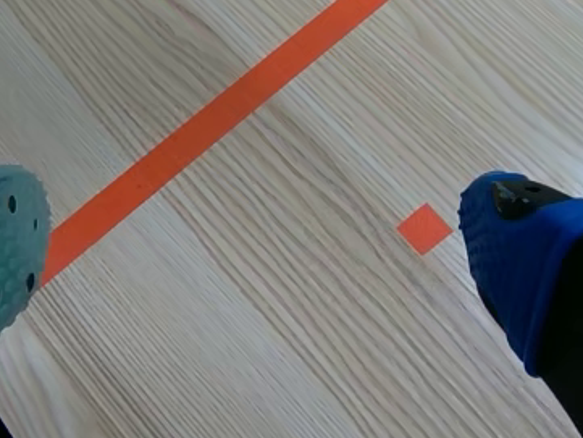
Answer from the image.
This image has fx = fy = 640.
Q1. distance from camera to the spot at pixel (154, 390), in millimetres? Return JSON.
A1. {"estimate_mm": 302}

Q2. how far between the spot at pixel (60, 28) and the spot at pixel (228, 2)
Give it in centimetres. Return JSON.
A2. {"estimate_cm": 9.8}

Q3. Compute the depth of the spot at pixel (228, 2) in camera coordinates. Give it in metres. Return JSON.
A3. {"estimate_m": 0.353}

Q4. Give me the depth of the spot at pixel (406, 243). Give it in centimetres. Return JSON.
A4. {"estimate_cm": 30.9}

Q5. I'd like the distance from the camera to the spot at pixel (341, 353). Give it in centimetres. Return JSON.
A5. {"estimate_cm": 29.9}

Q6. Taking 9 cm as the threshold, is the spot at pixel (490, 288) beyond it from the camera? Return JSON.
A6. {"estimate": true}

